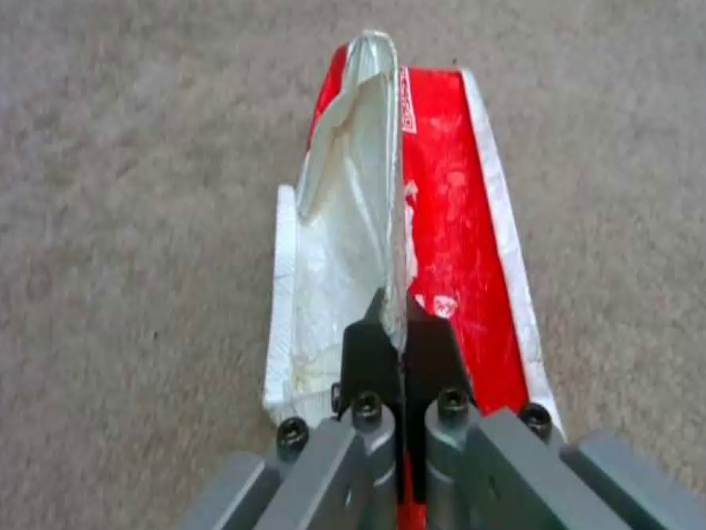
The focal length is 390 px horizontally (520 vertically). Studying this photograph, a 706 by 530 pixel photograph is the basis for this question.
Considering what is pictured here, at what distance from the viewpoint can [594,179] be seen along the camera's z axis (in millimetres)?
198

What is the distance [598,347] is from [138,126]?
21.0 centimetres

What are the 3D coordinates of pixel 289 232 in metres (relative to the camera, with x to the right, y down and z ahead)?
(-0.025, -0.010, 0.158)

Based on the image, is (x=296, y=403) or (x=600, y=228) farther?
(x=600, y=228)

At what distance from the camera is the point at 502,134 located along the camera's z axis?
0.661ft

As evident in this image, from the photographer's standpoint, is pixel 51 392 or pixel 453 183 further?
pixel 453 183

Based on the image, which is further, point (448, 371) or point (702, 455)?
point (702, 455)

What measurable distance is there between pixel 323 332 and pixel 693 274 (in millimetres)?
181

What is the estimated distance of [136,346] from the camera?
0.137 m

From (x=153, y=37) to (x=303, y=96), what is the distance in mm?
77

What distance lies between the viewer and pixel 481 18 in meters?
0.238

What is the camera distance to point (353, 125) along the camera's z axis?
154 mm

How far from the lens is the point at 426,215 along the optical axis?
16.0 cm

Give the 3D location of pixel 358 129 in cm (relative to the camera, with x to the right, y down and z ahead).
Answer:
(0.2, -4.0, 15.2)

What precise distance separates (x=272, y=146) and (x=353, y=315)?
74mm

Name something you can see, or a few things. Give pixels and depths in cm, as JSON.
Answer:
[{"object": "red-and-white packet", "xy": [443, 225], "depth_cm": 15.9}]

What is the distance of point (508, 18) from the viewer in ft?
0.792

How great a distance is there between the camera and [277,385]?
0.135 metres
